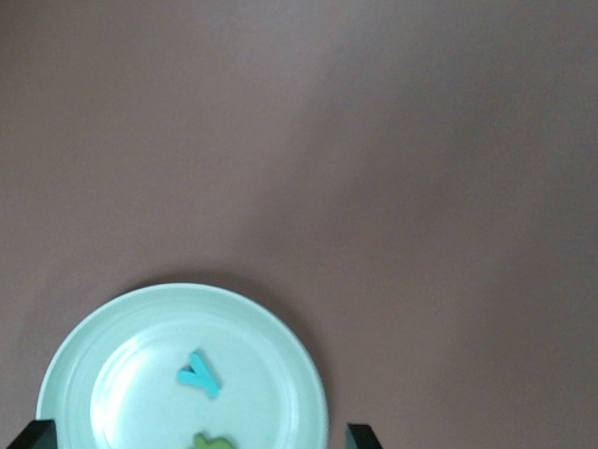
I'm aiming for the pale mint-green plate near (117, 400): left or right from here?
left
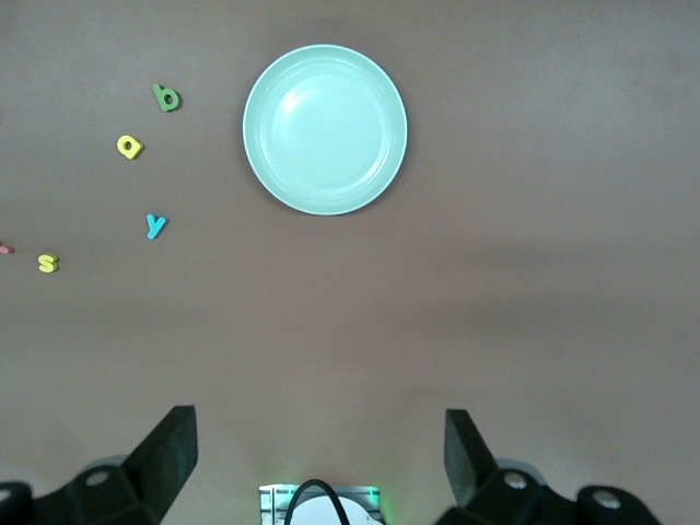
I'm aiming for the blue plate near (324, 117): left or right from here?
left
